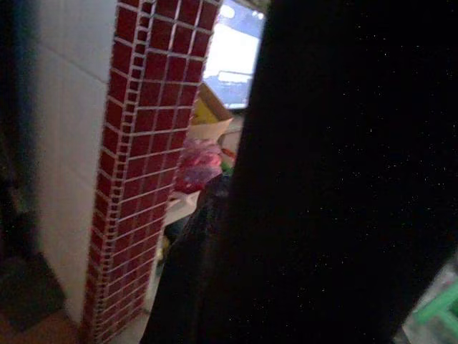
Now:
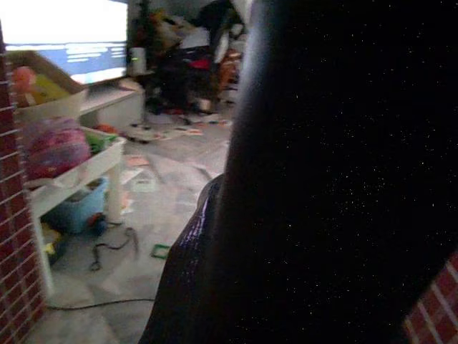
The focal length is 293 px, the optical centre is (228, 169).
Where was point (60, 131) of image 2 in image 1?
[205, 153]
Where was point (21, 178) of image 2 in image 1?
[169, 190]
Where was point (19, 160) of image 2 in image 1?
[174, 174]
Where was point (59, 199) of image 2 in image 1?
[183, 214]
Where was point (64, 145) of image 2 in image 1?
[204, 167]
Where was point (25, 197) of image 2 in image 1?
[165, 208]
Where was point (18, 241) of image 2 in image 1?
[147, 244]
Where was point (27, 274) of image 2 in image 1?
[142, 275]
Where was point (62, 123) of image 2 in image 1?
[208, 146]
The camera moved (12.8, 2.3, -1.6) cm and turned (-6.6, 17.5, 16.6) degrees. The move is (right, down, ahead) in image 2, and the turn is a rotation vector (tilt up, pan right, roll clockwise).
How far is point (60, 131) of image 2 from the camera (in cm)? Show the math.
Match in image 1: (205, 153)
Lens distortion: small
Without the rotation = (205, 153) rotated by (6.6, -17.5, -16.6) degrees = (101, 138)
Disparity in x = 101 - 60 = 41 px
Pixels from centre = 101 - 228 = -127 px
Depth = (focal length * move right - pixels from centre * move ahead) / disparity = (293 * 12.8 - (-127) * (-1.6)) / 41 = (3750.4 - 203.2) / 41 = 3547.2 / 41 = 86.5 cm
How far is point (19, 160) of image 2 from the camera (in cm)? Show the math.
Match in image 1: (174, 174)
Lens distortion: small
Without the rotation = (174, 174) rotated by (6.6, -17.5, -16.6) degrees = (73, 170)
Disparity in x = 73 - 19 = 54 px
Pixels from centre = 73 - 228 = -155 px
Depth = (focal length * move right - pixels from centre * move ahead) / disparity = (293 * 12.8 - (-155) * (-1.6)) / 54 = (3750.4 - 248) / 54 = 3502.4 / 54 = 64.9 cm
